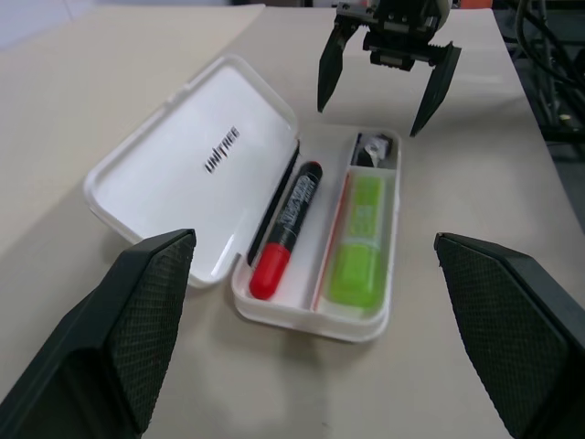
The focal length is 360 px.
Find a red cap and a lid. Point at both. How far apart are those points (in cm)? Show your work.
Red cap: at (275, 256), depth ≈ 23.1 cm
Lid: at (202, 166), depth ≈ 25.1 cm
Gap in the image plane ≈ 7.9 cm
Depth gap = 25.1 − 23.1 = 2.0 cm
Total distance = √(gap in the image plane² + depth gap²) = √(7.9² + 2.0²) = 8.1 cm
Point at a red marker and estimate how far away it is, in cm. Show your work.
Pixel: (285, 230)
Edges: (274, 225), (297, 234)
Span in pixels = √((297 − 274)² + (234 − 225)²) = 25 px
Actual span ≈ 1.8 cm
Depth = focal length × actual span / span in pixels = 360 × 1.8 / 25 = 25.9 cm
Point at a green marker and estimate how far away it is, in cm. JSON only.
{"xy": [356, 285], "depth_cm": 21.2}
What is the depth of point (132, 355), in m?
0.064
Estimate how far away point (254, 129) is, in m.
0.298
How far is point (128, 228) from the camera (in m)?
0.198
